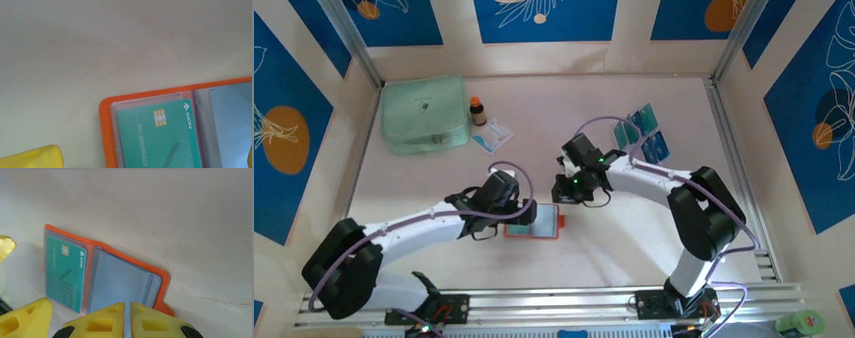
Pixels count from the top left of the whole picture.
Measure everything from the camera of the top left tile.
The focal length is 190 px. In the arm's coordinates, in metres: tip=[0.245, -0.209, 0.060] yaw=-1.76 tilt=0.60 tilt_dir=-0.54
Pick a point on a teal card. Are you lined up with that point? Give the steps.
Teal card: at (161, 154)
Where the gripper would land if it went straight down: (143, 142)
Gap right in the picture ≈ 0.012 m
Gap up in the picture ≈ -0.009 m
Picture right, in the arm's axes = (cos(yaw), sin(yaw)) = (cos(-1.76), sin(-1.76)) = (-0.188, -0.982)
Picture up, in the arm's axes = (-sin(yaw), cos(yaw)) = (0.982, -0.188)
Move = gap right * picture right + gap up * picture up = 0.012 * (-0.188, -0.982) + (-0.009) * (0.982, -0.188) = (-0.011, -0.010) m
New position = tip + move = (0.245, -0.209) + (-0.011, -0.010) = (0.234, -0.219) m
Length of the move = sqrt((-0.011)^2 + (-0.010)^2) = 0.015 m
Lined up (within 0.02 m)? 0.015 < 0.02, so yes
